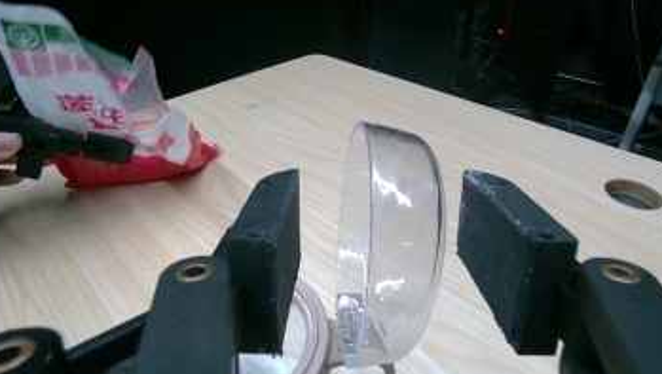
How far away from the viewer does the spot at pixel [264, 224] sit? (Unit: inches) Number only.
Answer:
3.0
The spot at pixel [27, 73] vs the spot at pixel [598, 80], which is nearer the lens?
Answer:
spot at pixel [27, 73]
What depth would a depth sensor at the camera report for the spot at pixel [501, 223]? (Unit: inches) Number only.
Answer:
3.1
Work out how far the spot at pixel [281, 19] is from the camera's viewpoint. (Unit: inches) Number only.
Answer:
53.2
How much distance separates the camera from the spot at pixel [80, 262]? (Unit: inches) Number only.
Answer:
13.4
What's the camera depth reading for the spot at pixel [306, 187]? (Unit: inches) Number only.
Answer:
16.3
